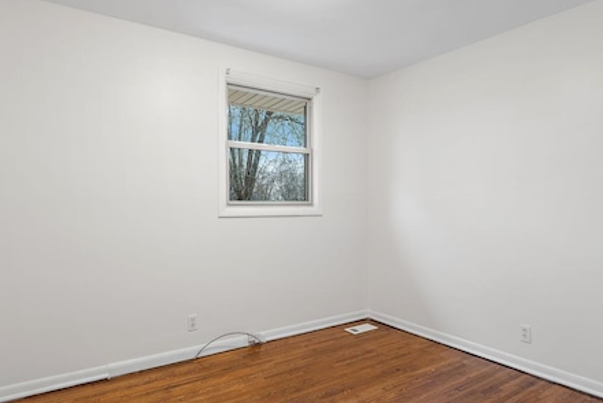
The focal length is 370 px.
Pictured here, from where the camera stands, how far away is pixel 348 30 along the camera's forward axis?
297cm

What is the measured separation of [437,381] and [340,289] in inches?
58.1

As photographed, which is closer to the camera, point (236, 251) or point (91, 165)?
point (91, 165)

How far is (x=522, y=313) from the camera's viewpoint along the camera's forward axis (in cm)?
288

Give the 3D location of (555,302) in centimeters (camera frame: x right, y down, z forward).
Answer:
(183, 73, 270)

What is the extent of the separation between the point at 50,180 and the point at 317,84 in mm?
2497

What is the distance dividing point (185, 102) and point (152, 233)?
109 cm

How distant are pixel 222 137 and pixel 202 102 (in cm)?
33

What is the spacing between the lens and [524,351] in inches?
113

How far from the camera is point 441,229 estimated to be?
3476 millimetres

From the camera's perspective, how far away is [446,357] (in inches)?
122

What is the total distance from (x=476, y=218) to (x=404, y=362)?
4.42ft

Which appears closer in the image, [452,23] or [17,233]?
[17,233]

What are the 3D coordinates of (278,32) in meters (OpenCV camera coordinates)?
(-0.18, -1.34, 2.99)

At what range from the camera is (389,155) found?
13.1 feet

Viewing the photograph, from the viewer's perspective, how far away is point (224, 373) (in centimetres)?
278

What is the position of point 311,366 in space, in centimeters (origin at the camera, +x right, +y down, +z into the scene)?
(8, 129, 290)

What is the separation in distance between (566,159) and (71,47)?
11.6ft

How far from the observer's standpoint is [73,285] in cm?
259

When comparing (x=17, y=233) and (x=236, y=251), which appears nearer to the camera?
(x=17, y=233)

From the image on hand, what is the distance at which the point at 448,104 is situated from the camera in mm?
3443
